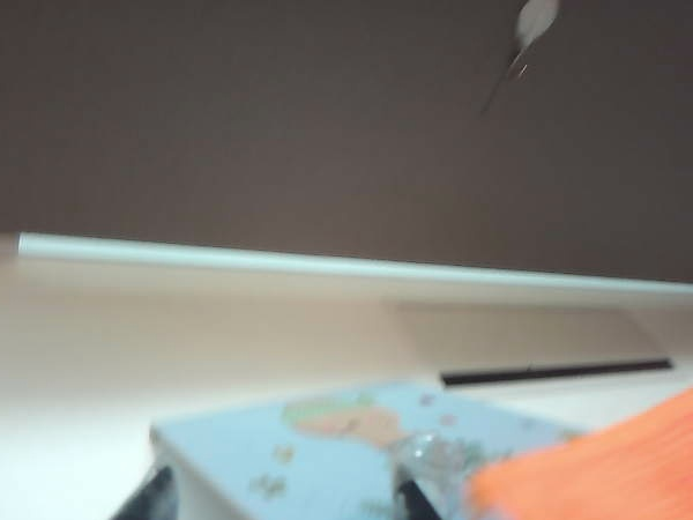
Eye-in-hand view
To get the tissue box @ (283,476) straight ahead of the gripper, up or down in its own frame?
Down.
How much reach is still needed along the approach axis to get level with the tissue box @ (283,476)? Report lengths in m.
0.096 m.
